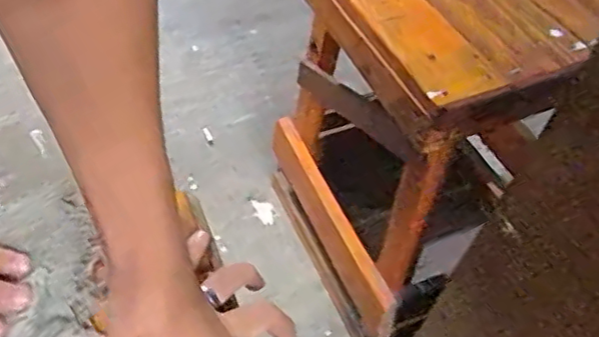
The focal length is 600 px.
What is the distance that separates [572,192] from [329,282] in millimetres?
406

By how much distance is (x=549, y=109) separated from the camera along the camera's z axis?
55.9 centimetres

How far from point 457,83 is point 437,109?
0.103ft

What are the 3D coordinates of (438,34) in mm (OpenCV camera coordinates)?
(132, -130, 592)

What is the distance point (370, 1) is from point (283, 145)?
1.100 ft

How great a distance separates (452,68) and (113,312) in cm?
37.7

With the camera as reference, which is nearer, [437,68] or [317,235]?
[437,68]

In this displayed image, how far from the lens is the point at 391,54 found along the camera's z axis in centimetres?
56.6

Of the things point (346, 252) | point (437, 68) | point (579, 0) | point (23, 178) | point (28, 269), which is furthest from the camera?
point (23, 178)

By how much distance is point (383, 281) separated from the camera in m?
0.770

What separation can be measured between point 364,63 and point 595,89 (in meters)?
0.206

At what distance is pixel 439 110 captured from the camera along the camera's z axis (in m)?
0.527

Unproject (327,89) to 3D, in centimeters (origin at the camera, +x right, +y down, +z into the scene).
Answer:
(3.4, -10.1, 76.1)

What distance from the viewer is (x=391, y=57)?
0.567 m

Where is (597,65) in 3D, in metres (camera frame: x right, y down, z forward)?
(0.223, -0.079, 0.480)

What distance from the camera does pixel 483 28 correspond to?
59.8 centimetres

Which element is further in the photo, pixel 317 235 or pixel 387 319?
pixel 317 235

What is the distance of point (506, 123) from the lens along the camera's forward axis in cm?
61.2

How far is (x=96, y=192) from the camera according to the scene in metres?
0.270

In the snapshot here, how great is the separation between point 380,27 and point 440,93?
10.6 cm

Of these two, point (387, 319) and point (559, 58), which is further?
point (387, 319)

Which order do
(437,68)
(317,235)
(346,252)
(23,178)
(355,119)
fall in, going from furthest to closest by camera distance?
(23,178), (317,235), (346,252), (355,119), (437,68)

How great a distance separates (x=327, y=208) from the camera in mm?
838
